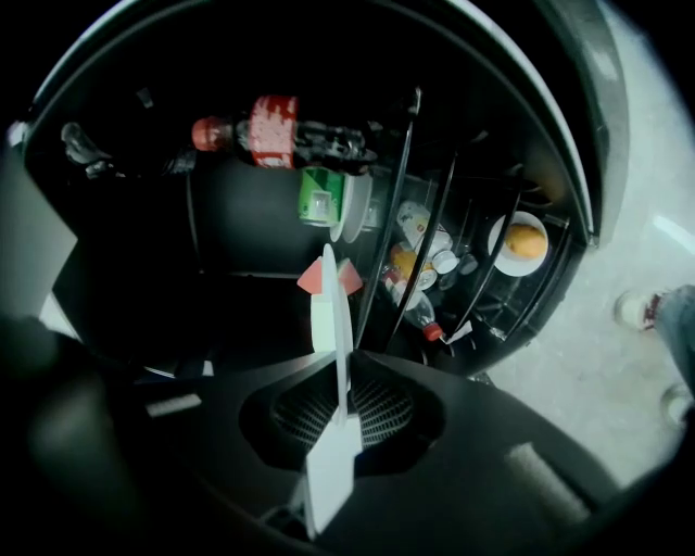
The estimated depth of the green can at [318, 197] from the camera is 20.7 cm.
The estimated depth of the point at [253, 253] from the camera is 34.4 cm.
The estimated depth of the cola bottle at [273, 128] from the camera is 8.3 cm.
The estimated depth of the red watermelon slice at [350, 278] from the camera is 32.1 cm.
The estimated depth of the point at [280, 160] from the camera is 10.6 cm.
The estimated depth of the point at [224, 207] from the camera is 28.4 cm.
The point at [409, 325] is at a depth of 31.7 cm.
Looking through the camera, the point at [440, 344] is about 27.9 cm away.
